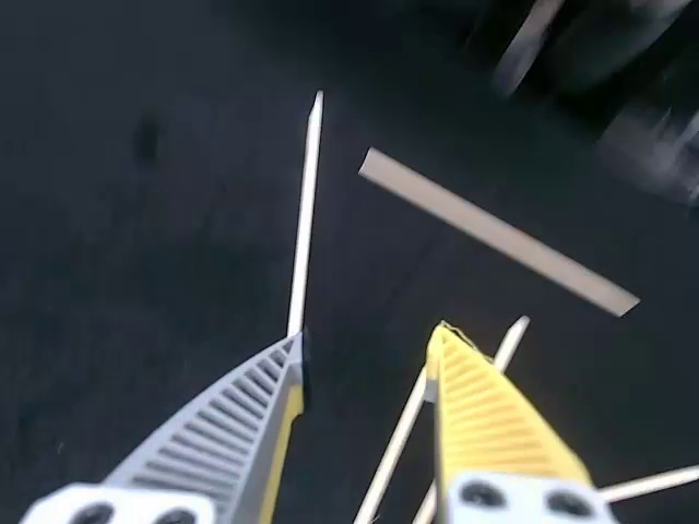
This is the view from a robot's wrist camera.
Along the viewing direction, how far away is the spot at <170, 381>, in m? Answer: Maybe 0.239m.
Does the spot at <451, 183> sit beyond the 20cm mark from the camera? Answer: yes
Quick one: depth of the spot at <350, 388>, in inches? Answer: About 10.1in from the camera.
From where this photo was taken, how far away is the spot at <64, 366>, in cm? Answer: The spot at <64, 366> sits about 23.2cm away.
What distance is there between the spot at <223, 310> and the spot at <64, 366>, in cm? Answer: I get 7.6cm.
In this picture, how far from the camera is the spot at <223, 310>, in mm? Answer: 257mm or so.
